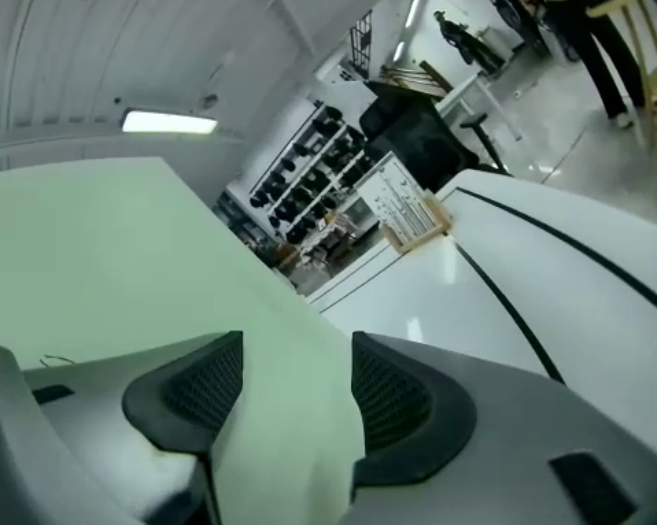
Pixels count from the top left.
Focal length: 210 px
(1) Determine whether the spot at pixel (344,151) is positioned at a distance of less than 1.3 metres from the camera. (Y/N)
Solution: N
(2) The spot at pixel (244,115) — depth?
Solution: Its depth is about 2.75 metres.
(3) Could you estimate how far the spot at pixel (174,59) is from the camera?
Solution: The depth is 1.03 metres.
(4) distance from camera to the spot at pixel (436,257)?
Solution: 0.28 metres, roughly.
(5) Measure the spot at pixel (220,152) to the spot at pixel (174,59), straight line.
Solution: Around 2.08 metres.
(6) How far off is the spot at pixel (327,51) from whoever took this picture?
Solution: The camera is 2.36 metres from the spot at pixel (327,51).
